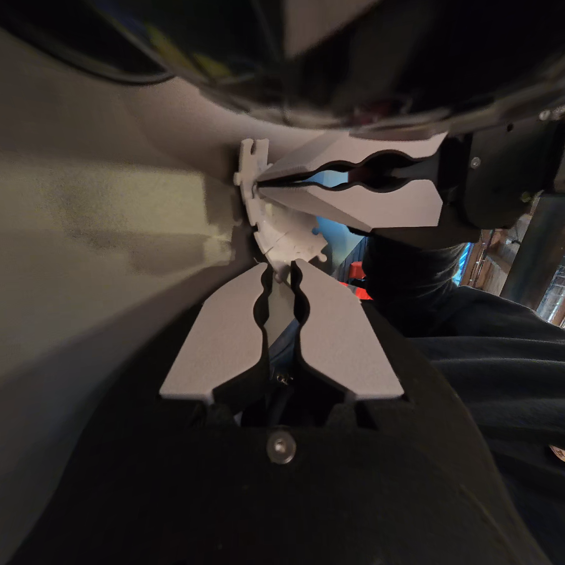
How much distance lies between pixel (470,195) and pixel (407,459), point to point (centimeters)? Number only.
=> 15.1
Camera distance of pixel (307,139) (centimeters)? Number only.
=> 18.0
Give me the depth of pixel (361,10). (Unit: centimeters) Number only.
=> 3.0
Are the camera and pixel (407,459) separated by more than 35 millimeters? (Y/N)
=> Y
